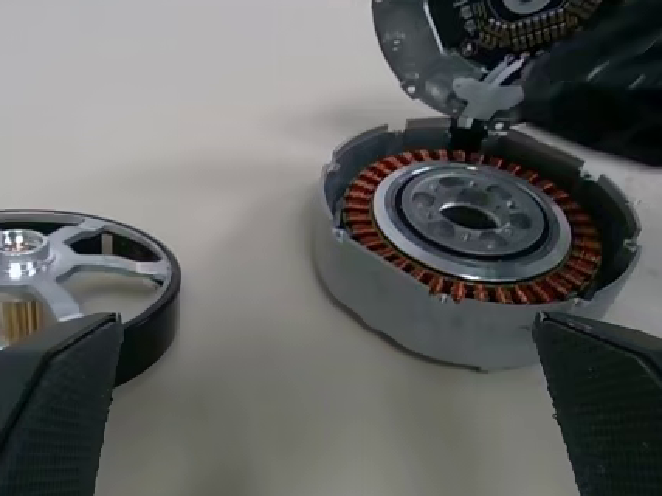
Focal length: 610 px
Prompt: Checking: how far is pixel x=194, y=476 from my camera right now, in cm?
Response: 13.4 centimetres

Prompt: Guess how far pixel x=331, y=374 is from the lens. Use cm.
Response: 16.6 centimetres

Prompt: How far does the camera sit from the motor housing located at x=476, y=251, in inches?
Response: 6.9 inches

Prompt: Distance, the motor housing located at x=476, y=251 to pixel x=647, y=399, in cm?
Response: 10.1 centimetres

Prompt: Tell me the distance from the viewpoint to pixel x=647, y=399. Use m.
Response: 0.076 metres

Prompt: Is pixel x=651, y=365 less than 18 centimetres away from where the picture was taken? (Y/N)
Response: Y

